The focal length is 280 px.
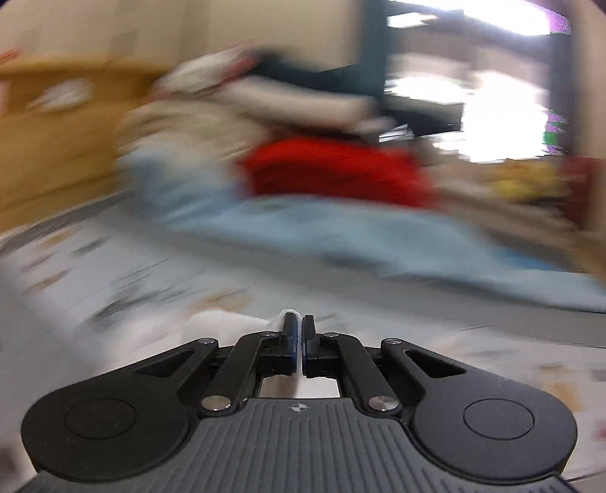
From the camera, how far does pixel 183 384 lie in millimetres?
62

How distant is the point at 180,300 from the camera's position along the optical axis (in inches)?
17.36

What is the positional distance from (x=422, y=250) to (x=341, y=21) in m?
1.16

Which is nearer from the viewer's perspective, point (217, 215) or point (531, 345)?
point (531, 345)

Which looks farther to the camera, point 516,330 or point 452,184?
point 452,184

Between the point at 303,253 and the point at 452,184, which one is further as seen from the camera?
the point at 452,184

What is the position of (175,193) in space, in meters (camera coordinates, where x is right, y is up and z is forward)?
(-0.386, 0.191, 0.807)

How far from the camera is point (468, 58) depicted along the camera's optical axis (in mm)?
1392

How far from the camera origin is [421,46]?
1.50 m

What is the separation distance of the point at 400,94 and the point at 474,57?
4.573ft

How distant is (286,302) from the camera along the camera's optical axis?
1.557 feet

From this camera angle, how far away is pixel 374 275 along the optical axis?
58.5 centimetres

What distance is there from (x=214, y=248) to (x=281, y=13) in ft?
4.18

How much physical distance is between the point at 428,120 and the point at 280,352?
901 mm

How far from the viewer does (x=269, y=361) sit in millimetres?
90

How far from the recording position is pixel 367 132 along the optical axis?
754 millimetres

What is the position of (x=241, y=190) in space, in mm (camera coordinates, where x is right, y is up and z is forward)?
(-173, 191, 816)
